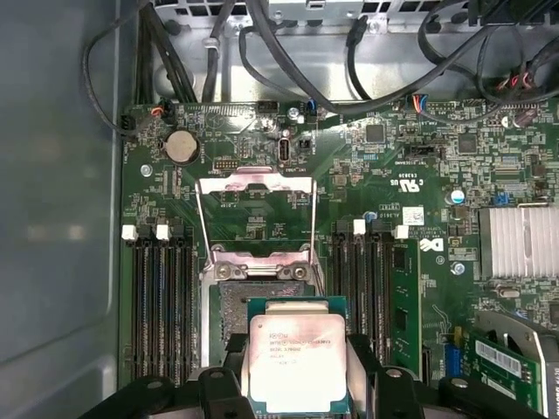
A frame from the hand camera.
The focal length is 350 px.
- What is the distance between the camera and the chip at column 296, row 361?
- around 15 centimetres
- Would you say the socket at column 234, row 319 sits under 10 centimetres away from the camera? Return a boolean.
- false
- What is the distance between the chip at column 296, row 361 and the socket at column 234, row 319, measured point to point?
- around 7 centimetres
- The spot at pixel column 216, row 30 or the spot at pixel column 270, row 400: which one is farther away from the camera?
- the spot at pixel column 216, row 30
- What's the camera depth reading for the spot at pixel column 542, row 209?
- around 21 centimetres
- Find the depth of the spot at pixel column 189, row 112.
- around 22 centimetres
- The spot at pixel column 439, row 208 is how far from the camera?
- around 22 centimetres
